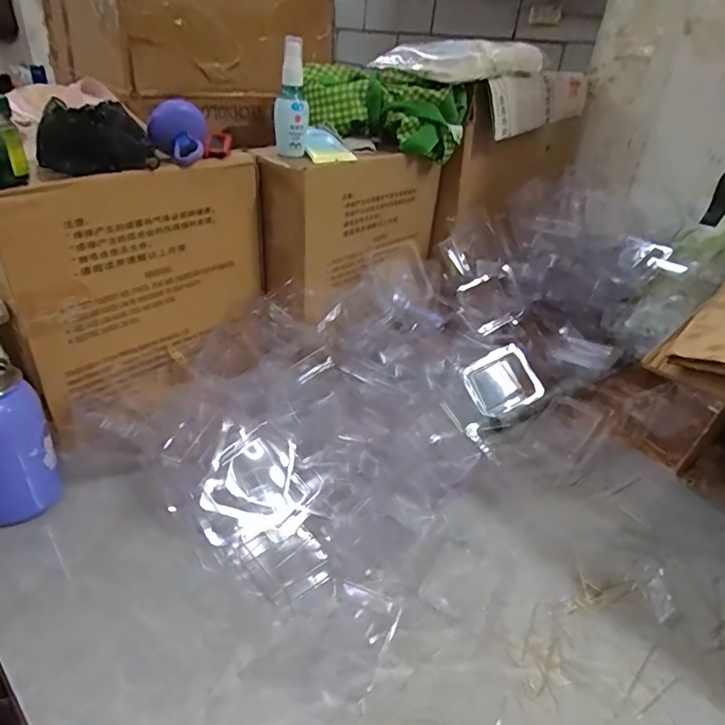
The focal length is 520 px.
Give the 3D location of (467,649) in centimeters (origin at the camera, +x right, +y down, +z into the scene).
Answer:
(8.1, 22.2, 40.3)

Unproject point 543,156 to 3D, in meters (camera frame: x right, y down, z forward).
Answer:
(0.312, -0.355, 0.896)

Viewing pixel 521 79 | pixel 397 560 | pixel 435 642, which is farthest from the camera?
pixel 521 79

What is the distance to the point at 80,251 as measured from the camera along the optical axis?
0.493 m

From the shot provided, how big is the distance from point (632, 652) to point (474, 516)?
16.3 cm

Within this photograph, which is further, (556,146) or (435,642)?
(556,146)

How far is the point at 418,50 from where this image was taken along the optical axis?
69.0cm

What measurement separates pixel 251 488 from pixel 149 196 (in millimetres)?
305

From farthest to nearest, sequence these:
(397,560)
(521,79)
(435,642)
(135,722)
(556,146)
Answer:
(556,146) → (521,79) → (397,560) → (435,642) → (135,722)

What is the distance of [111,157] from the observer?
0.487 m

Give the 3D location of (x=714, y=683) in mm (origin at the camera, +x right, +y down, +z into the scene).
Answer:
(265, 241, 392)

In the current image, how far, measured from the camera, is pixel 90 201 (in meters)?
0.480

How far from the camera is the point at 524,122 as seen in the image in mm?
765

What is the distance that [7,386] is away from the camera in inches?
16.79

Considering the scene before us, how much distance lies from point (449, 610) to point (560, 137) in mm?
798

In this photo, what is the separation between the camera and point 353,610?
42.2 cm

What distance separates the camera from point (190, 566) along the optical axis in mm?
442

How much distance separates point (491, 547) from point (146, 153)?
500 millimetres

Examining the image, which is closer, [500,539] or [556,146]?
[500,539]

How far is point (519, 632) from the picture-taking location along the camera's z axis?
0.416 metres

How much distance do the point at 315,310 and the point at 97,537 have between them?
34.5 cm

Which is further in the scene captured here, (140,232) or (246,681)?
(140,232)

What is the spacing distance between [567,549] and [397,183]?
0.495m
